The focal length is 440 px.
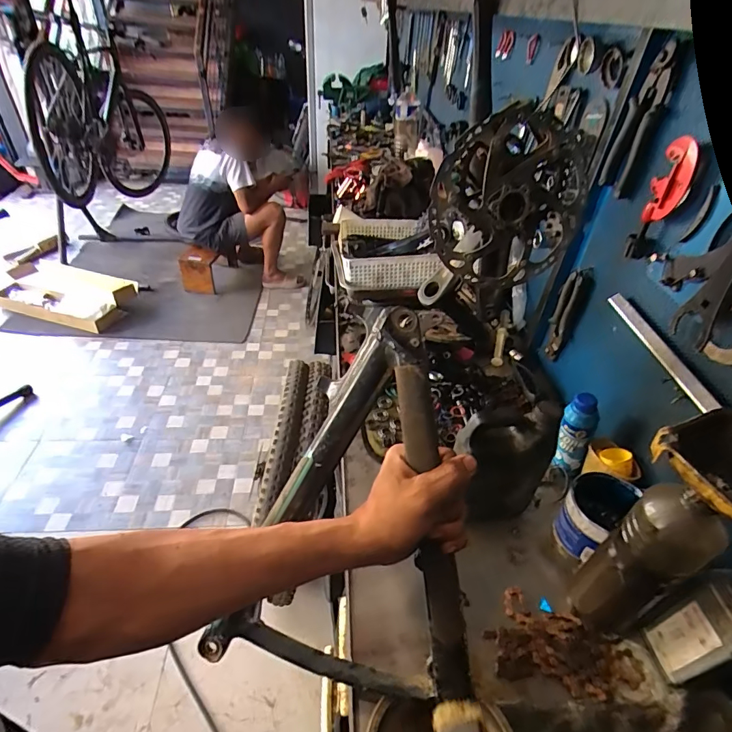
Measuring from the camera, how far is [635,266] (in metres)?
0.641

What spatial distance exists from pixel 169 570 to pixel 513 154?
1.800 feet

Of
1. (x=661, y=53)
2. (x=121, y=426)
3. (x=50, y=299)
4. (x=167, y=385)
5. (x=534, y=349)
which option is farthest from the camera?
(x=50, y=299)

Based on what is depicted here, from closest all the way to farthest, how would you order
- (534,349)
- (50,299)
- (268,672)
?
(534,349)
(268,672)
(50,299)

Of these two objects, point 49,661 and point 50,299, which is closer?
point 49,661

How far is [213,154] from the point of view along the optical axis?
6.934 feet

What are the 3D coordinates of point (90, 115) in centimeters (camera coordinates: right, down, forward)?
(-137.7, -125.3, 219.0)

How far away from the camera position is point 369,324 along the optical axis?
389 millimetres

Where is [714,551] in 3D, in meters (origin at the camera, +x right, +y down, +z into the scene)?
(0.322, 0.172, 0.405)

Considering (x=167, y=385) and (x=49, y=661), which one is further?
(x=167, y=385)

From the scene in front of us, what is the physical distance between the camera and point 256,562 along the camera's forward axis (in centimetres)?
34.7

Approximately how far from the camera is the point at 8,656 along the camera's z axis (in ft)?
0.946

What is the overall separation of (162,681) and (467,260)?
53.56 inches

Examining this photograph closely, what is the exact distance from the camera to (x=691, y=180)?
1.721 ft

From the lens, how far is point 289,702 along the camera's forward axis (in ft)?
3.757

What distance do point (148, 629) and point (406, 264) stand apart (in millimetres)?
801

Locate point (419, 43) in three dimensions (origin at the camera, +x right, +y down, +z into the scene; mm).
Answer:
(212, -1271, 1723)

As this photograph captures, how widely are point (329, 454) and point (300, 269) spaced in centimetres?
256.8

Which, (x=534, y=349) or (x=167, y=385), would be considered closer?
(x=534, y=349)

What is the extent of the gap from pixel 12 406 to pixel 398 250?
179.6 cm

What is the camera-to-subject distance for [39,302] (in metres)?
2.279

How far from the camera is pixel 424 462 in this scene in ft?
1.242

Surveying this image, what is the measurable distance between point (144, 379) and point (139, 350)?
0.205 metres
